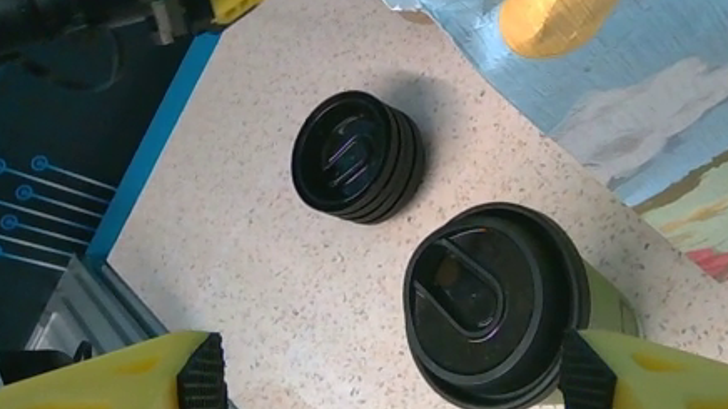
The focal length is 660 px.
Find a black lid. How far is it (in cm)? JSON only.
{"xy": [496, 282], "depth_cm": 27.0}
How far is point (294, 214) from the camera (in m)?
0.56
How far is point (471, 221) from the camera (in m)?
0.29
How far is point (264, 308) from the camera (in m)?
0.54
